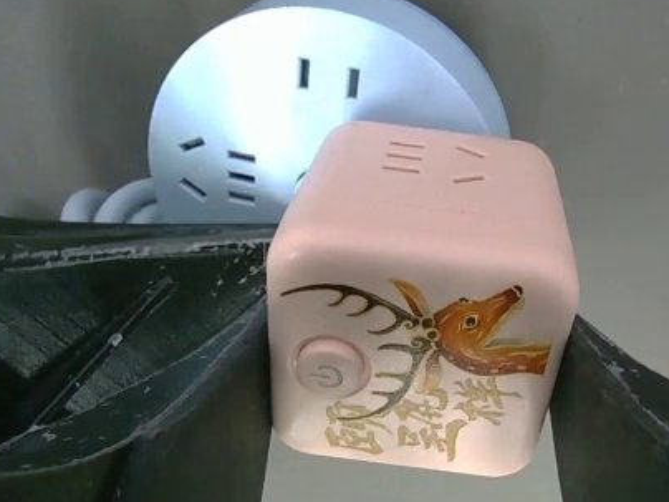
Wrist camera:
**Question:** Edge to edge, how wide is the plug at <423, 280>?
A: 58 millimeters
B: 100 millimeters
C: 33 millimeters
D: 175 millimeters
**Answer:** A

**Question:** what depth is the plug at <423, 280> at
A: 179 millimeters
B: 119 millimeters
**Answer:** B

